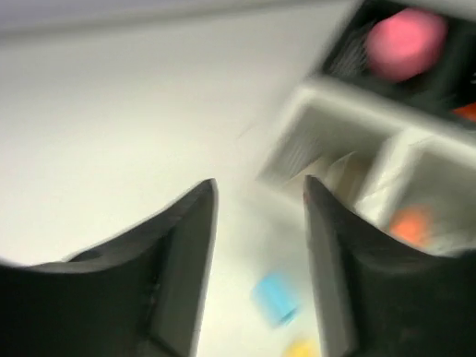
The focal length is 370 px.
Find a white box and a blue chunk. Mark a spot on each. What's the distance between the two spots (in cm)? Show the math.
White box: at (346, 113), depth ~ 28.6 cm
Blue chunk: at (275, 299), depth ~ 33.6 cm
Gap in the image plane ~ 17.7 cm
Depth gap = 33.6 - 28.6 = 5.0 cm
Distance = sqrt(gap in the image plane**2 + depth gap**2) = sqrt(17.7**2 + 5.0**2) = 18.4 cm
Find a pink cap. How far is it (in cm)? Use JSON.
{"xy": [401, 42], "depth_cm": 27.2}
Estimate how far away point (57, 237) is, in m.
0.430
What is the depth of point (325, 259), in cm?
9.0
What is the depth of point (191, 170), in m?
0.433
